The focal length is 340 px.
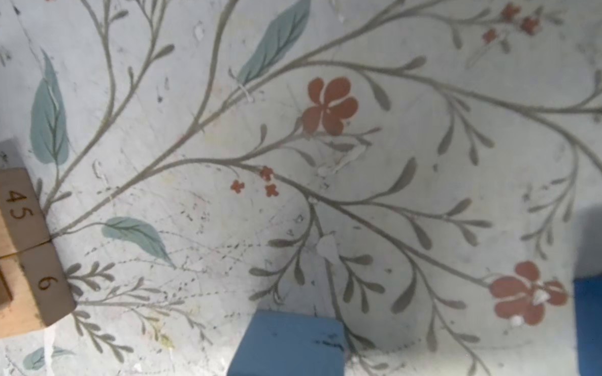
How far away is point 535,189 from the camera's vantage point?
9.6cm

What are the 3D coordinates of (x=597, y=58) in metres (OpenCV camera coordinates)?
(0.073, -0.029, 0.091)

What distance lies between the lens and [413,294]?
103 mm

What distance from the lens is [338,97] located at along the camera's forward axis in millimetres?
99

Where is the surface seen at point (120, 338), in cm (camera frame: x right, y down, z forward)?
(-6.6, 5.2, 11.8)

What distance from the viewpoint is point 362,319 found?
0.348ft

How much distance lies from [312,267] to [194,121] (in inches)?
2.19

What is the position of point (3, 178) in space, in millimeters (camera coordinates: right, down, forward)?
(-95, -2, 104)

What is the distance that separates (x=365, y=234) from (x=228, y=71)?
60mm

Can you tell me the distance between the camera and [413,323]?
104mm

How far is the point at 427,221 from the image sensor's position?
0.328 ft

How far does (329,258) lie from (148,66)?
7.7 cm

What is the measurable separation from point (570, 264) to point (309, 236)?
0.073m

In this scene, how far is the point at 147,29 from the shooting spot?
10.3 centimetres

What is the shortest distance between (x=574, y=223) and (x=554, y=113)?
28mm

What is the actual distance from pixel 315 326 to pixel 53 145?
102 millimetres

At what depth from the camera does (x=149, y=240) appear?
4.39 inches

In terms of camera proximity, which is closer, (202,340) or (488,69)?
(488,69)

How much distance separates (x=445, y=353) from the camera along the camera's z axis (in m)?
0.104
